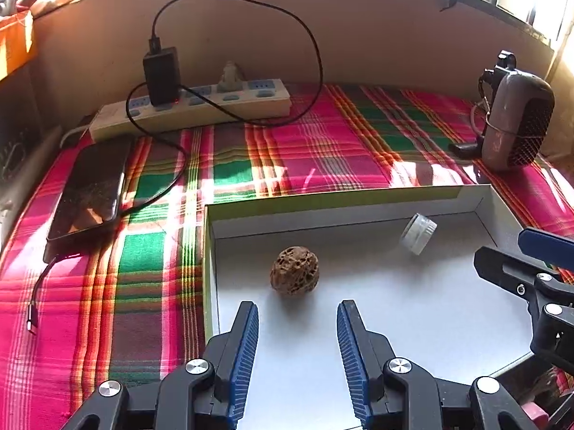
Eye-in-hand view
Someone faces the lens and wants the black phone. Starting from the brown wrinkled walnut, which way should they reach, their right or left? right
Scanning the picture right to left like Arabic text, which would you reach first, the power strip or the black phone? the power strip
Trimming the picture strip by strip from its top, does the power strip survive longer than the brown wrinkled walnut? no
